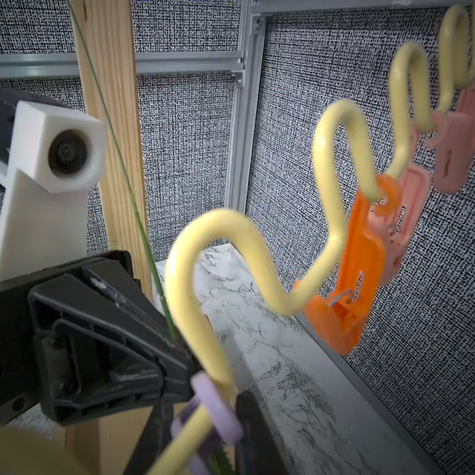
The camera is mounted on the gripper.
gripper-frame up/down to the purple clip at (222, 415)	Up by 24 millimetres
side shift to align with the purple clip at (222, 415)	Right by 5 millimetres
